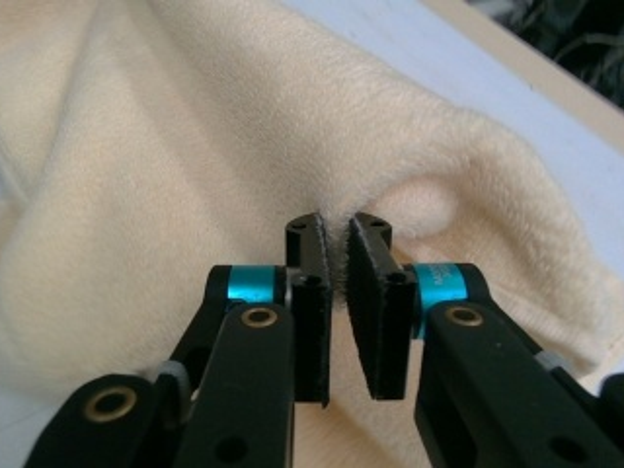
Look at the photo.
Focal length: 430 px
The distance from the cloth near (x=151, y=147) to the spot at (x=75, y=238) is 4.9cm.
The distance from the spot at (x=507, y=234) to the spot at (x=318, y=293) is 7.1cm.
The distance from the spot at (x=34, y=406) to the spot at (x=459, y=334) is 17.8cm.
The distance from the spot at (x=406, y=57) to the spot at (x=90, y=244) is 28.1cm.
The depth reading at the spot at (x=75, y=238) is 16.7cm.
